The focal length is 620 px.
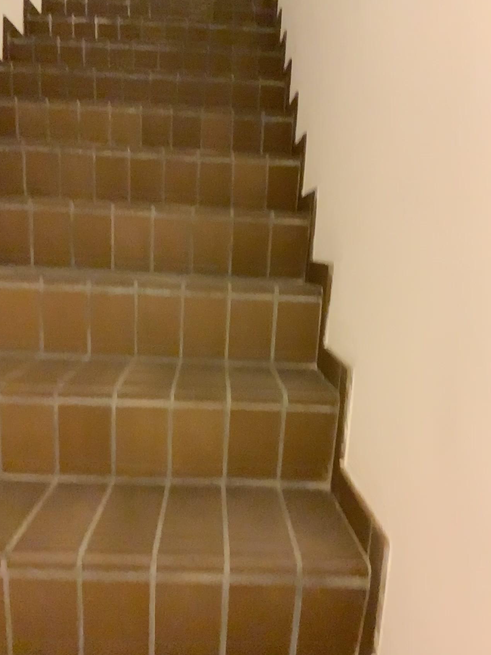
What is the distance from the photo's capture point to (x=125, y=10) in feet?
9.94

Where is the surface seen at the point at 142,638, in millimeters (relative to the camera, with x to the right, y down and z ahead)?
(-153, 462, 918)

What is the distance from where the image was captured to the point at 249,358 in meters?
1.40

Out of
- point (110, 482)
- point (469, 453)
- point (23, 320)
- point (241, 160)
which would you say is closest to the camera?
point (469, 453)

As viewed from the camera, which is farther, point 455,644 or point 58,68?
point 58,68

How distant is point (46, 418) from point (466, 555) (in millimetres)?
789

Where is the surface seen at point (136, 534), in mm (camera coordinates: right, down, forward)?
(-172, 327, 978)

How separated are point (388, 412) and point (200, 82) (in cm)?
187

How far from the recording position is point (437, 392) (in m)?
0.71

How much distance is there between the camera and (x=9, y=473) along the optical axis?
1131 mm

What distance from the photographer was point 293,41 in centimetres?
231

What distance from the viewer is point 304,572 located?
94 cm

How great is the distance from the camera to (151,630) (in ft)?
2.98

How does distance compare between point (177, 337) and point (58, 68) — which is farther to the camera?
point (58, 68)

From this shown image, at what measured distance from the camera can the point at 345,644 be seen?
949mm

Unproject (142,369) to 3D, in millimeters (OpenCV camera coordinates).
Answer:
(-206, 84, 1235)

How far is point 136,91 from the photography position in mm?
2279

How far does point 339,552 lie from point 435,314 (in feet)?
1.41

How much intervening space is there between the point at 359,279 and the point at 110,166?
43.2 inches

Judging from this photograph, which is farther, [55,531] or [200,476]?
[200,476]

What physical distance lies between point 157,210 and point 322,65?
0.58 m

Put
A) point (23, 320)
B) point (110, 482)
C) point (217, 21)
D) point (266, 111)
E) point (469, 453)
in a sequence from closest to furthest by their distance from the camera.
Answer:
point (469, 453) < point (110, 482) < point (23, 320) < point (266, 111) < point (217, 21)

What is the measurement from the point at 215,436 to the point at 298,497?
0.62 feet
